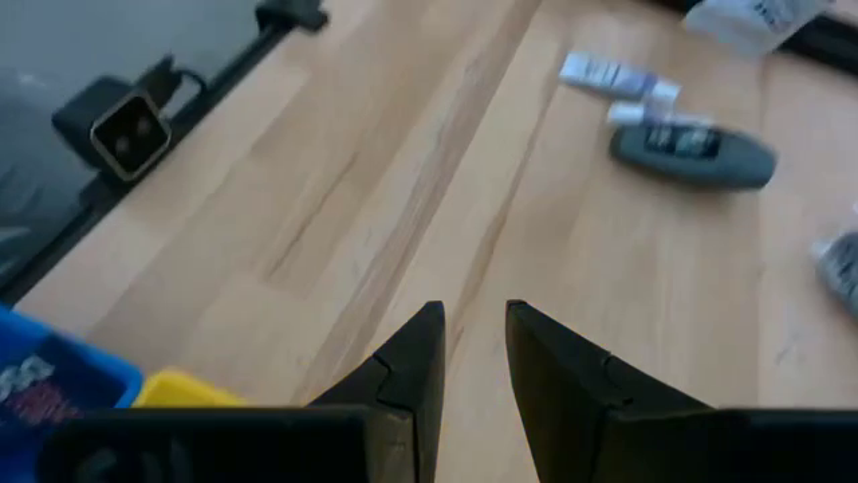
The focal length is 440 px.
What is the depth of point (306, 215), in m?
0.288
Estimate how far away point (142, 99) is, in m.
0.261
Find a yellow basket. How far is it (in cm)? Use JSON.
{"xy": [174, 389], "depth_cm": 17.7}
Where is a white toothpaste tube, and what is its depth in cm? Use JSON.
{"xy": [614, 79], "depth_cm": 39.1}
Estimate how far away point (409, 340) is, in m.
0.081
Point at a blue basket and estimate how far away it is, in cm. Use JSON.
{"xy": [24, 333], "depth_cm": 17.6}
